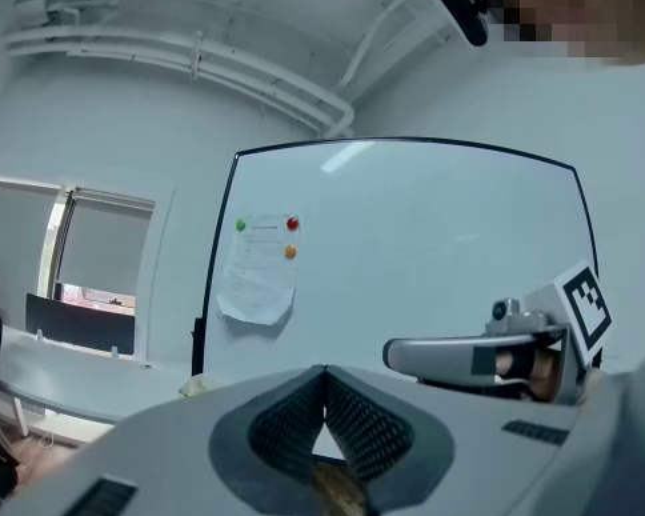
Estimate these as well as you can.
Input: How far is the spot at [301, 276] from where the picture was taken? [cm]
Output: About 49.2 cm
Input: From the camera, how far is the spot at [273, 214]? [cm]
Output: About 54.9 cm
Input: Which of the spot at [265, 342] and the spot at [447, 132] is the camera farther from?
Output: The spot at [447, 132]
